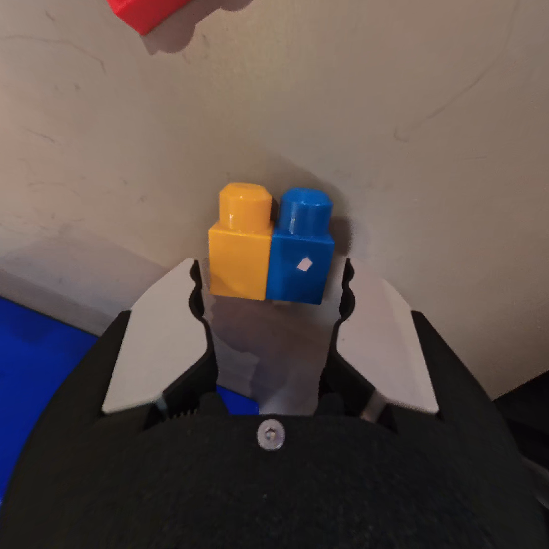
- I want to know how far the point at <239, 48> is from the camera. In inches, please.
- 4.1 in
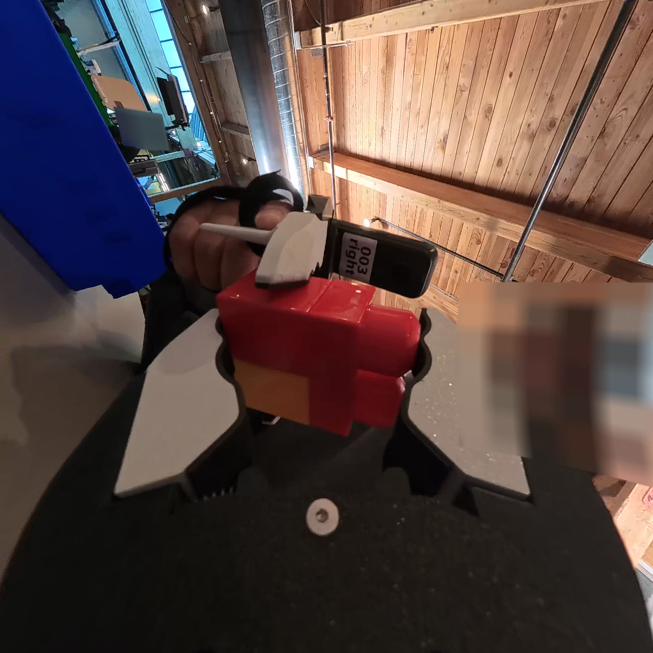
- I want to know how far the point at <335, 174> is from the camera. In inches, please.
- 146.2 in
